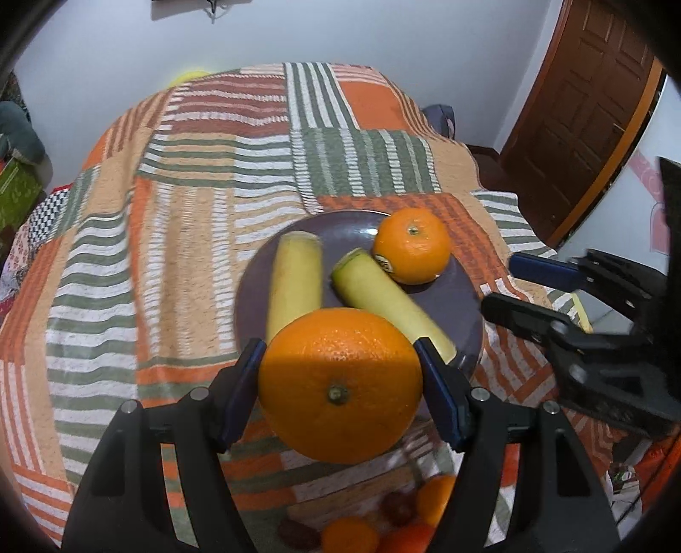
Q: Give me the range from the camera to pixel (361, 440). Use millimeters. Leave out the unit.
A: 74
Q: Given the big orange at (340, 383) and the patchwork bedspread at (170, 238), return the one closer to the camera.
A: big orange
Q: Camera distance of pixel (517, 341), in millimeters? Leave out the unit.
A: 203
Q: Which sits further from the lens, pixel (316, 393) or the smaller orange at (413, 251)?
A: smaller orange at (413, 251)
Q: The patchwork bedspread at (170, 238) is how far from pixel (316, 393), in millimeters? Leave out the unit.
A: 198
